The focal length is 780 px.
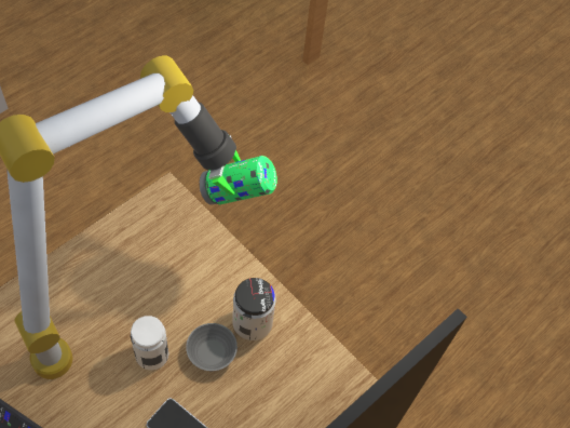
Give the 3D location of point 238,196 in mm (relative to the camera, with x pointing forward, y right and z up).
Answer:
(1446, -87, 33)

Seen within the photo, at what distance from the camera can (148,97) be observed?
1.235 metres

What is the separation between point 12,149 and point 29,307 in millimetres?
428

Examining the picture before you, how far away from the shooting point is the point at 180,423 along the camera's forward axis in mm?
1564

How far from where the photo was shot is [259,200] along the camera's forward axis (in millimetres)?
2971

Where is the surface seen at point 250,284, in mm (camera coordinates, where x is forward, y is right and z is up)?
(1596, -70, -145)

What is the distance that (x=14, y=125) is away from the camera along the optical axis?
1053mm

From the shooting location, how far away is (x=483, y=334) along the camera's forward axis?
2741 millimetres

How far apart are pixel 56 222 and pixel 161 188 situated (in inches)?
44.67

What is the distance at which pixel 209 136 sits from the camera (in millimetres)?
1357

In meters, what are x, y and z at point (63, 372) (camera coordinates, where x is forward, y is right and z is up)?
(1.592, -0.460, -0.328)

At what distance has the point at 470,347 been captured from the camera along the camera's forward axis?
2.712m

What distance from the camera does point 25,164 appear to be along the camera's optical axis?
1.047 m

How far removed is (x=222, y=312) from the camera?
67.28 inches
